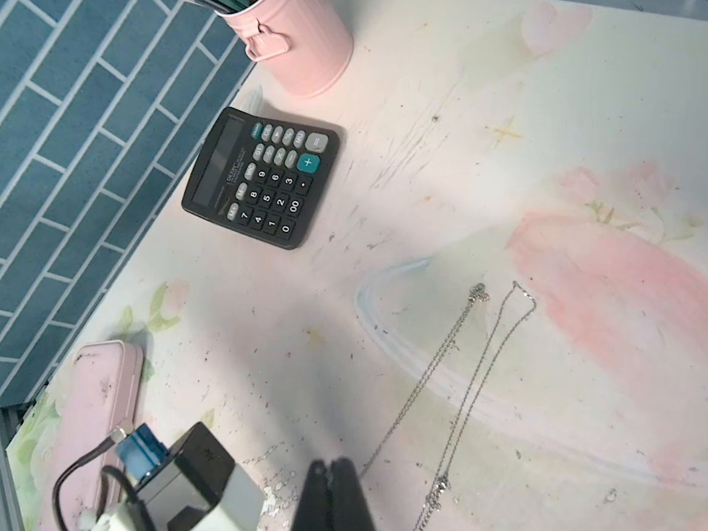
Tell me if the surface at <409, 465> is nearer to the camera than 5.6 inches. Nope.
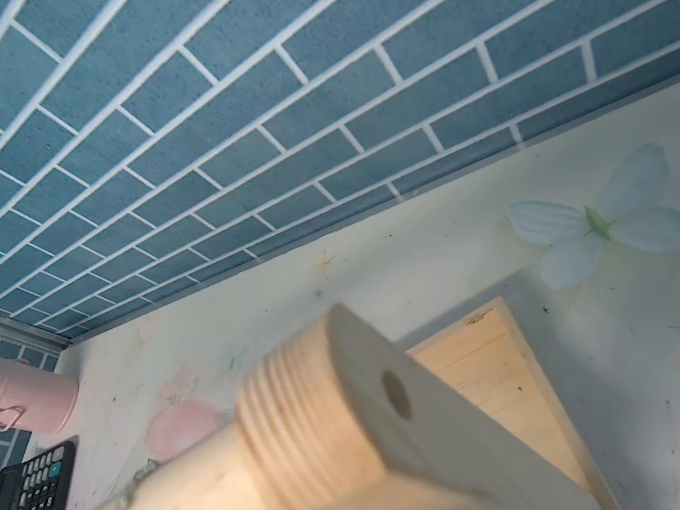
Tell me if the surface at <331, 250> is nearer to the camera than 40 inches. Yep.
